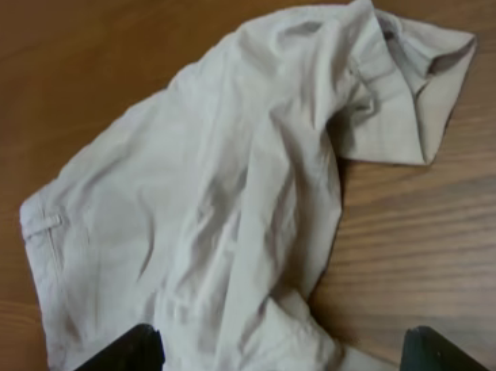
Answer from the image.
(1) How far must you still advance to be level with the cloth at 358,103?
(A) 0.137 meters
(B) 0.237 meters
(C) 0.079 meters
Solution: B
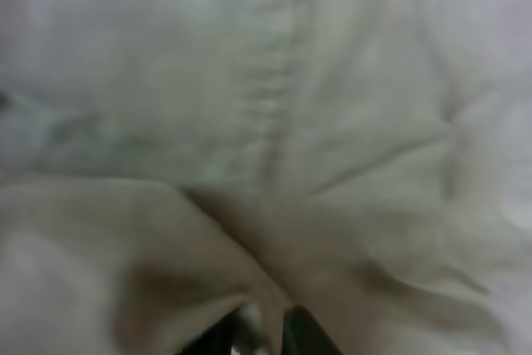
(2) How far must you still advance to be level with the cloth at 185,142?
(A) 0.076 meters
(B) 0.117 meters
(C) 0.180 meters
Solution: B
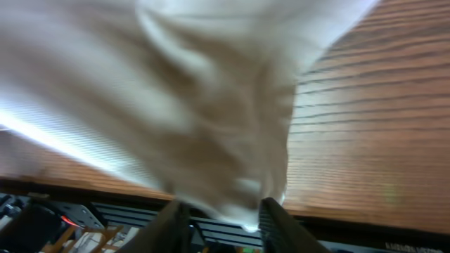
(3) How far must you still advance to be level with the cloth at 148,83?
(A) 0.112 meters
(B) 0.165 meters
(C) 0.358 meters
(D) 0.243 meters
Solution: A
